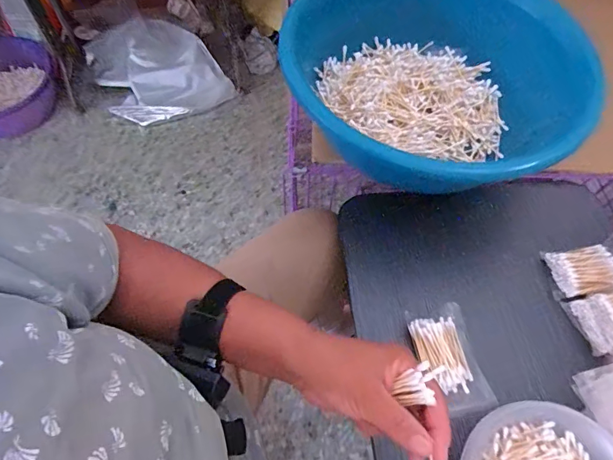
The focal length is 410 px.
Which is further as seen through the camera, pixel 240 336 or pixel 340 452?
pixel 340 452

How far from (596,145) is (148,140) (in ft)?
3.721

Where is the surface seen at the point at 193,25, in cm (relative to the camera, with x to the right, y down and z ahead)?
(-34.4, -62.1, 125.4)

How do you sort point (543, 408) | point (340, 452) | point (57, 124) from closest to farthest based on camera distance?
point (543, 408), point (340, 452), point (57, 124)

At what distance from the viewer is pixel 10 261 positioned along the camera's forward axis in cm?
23.4

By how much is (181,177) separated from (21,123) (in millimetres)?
543

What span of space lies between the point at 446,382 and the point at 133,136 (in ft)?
3.580

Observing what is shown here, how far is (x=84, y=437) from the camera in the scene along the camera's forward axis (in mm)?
220

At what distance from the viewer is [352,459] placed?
873 millimetres

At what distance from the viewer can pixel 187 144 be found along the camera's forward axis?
122.3 cm

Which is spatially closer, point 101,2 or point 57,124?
point 57,124

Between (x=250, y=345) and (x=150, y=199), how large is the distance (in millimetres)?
905

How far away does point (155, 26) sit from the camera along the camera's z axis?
1277mm

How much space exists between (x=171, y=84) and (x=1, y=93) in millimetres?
502

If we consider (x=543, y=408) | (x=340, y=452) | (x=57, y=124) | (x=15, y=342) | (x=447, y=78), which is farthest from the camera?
(x=57, y=124)

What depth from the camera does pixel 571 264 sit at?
52.9 cm

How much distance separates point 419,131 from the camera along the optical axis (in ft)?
1.991

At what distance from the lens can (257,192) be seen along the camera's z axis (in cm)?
116.8

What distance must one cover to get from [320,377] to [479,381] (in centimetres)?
23.9

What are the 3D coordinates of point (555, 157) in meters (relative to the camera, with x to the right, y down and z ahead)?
(0.279, -0.081, 0.463)

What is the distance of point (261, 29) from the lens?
4.412 ft

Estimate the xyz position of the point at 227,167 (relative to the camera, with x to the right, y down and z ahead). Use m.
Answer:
(-0.230, -0.181, 1.197)

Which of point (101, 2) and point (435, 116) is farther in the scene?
point (101, 2)
